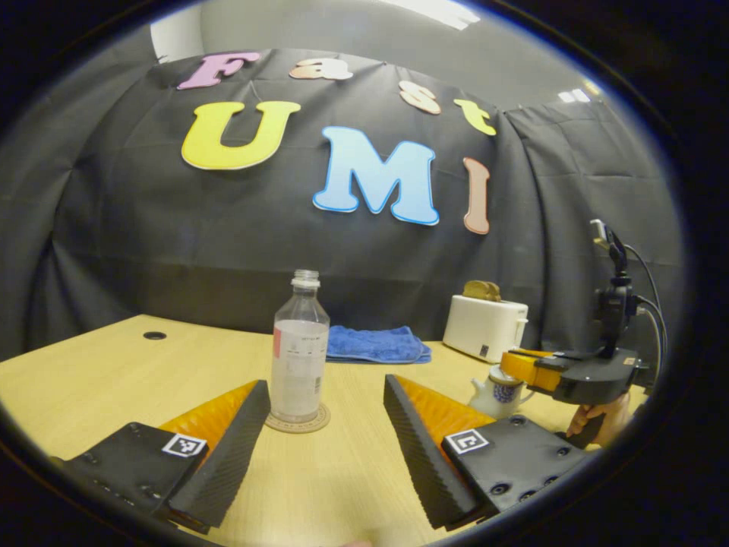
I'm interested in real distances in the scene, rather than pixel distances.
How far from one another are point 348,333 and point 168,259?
1.787ft

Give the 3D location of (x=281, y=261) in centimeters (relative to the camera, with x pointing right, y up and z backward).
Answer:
(-21.2, 3.5, -59.4)

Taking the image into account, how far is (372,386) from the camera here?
39.6 cm

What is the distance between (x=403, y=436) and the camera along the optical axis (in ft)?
0.318

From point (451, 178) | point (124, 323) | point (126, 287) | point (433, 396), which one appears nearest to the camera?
point (433, 396)

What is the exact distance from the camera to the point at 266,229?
57.8 cm

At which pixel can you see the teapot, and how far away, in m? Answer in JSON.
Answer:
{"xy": [493, 393], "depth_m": 0.260}

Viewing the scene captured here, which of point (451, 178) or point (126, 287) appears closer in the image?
point (126, 287)

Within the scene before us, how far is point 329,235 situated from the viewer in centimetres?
62.8

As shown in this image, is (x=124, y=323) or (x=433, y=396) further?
(x=124, y=323)

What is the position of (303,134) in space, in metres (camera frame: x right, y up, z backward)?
(-0.160, 0.476, -0.599)

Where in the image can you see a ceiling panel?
(433, 8)

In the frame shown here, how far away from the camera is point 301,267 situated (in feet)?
2.003

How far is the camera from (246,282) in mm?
571

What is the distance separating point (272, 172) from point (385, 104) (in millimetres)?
531

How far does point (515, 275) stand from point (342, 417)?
0.924 meters

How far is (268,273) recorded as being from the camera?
586 mm

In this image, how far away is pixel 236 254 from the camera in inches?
21.95

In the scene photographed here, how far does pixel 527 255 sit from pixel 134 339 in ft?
4.613
